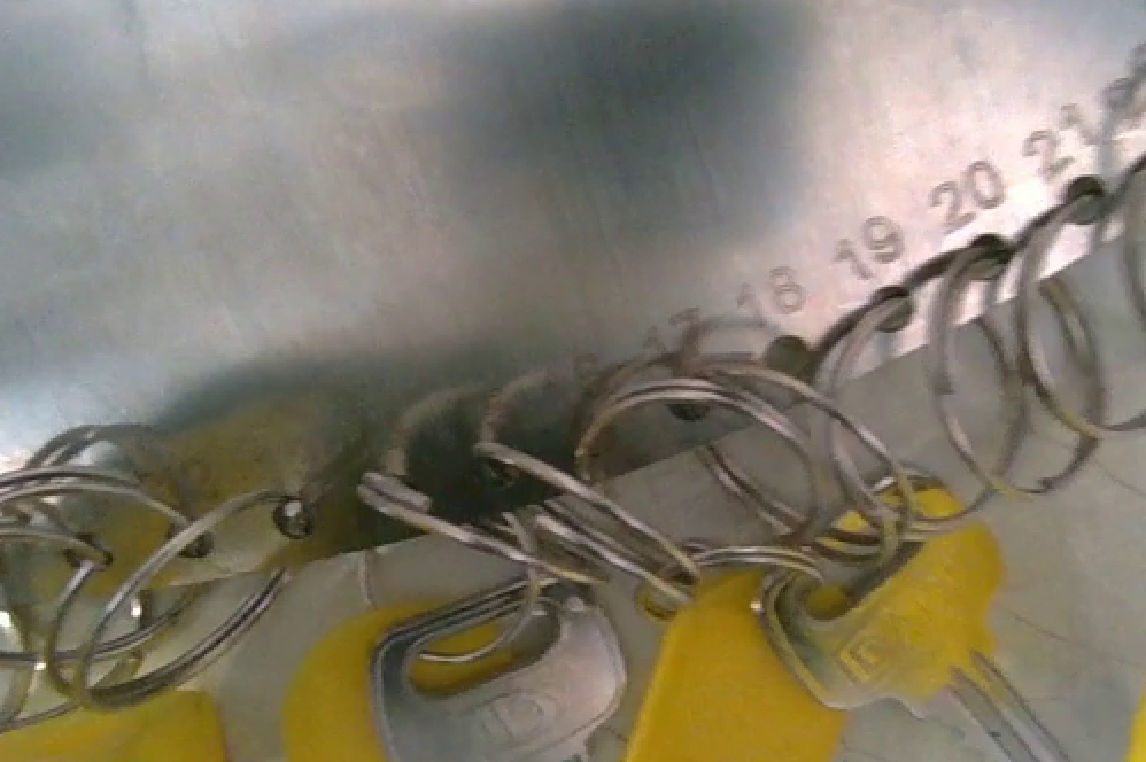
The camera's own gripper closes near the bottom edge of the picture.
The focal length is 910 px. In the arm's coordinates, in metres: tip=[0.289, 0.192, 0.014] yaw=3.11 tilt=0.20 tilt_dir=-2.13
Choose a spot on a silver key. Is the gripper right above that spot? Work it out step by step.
Silver key: pixel (506, 737)
Going straight down, the gripper lands at: (676, 728)
Gap right in the image ≈ -0.017 m
Gap up in the image ≈ -0.002 m
Image right, in the arm's axes = (cos(yaw), sin(yaw)) = (cos(3.11), sin(3.11)) = (-1.000, 0.032)
Image up, in the arm's axes = (-sin(yaw), cos(yaw)) = (-0.032, -1.000)
Move = gap right * image right + gap up * image up = -0.017 * (-1.000, 0.032) + (-0.002) * (-0.032, -1.000) = (0.017, 0.001) m
New position = tip + move = (0.289, 0.192) + (0.017, 0.001) = (0.306, 0.193) m
Length of the move = sqrt(0.017^2 + 0.001^2) = 0.017 m
Lined up (within 0.02 m)? 0.017 < 0.02, so yes
